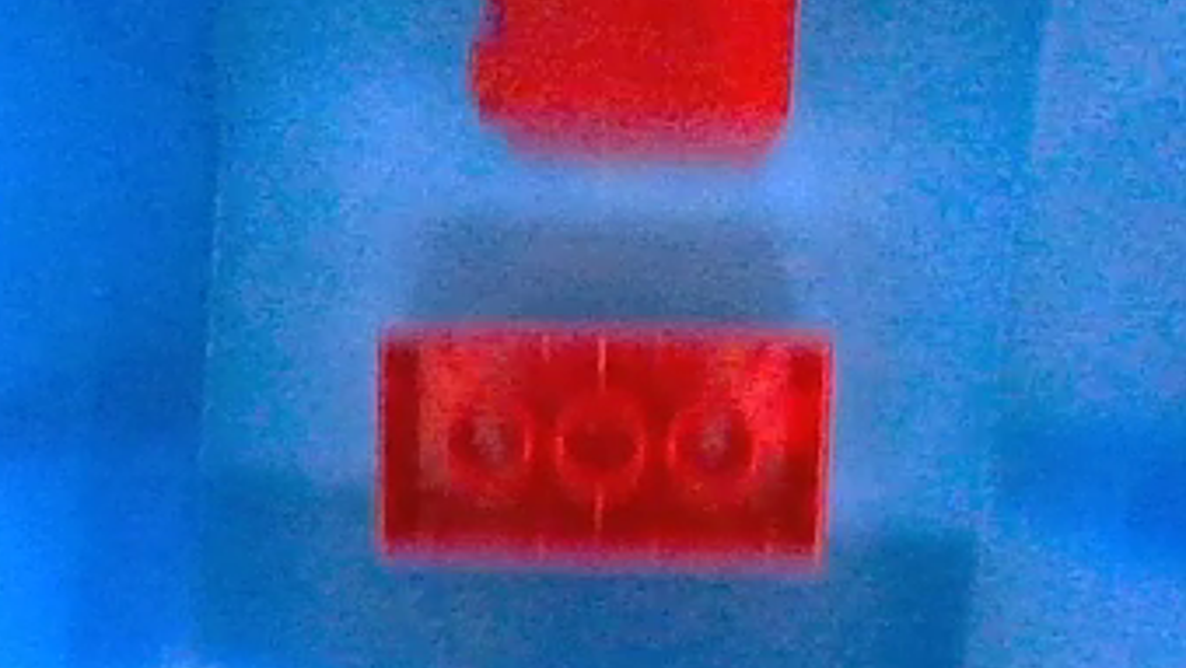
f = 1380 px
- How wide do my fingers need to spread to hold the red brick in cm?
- 3.3 cm
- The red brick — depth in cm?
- 19.6 cm
